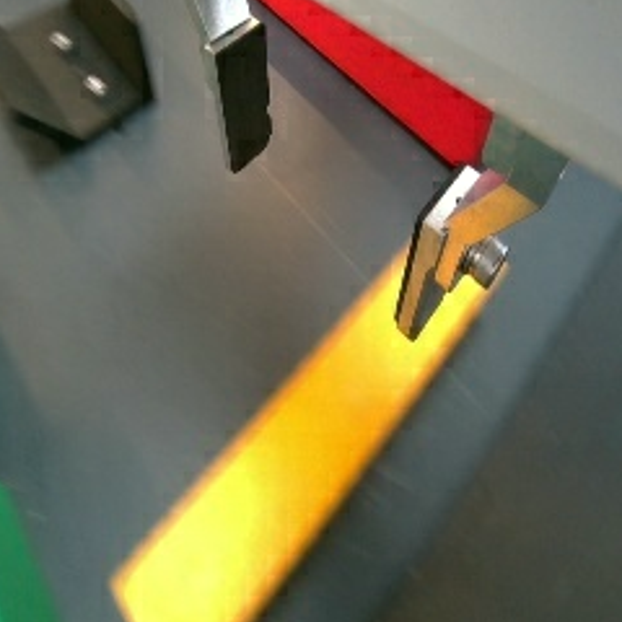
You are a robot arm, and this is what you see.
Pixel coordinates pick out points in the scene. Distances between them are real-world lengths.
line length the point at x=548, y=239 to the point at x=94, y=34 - 341 mm
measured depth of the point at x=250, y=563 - 144 mm
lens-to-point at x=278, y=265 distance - 238 mm
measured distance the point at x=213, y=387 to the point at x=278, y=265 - 66 mm
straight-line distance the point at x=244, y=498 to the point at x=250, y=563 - 17 mm
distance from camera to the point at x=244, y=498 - 152 mm
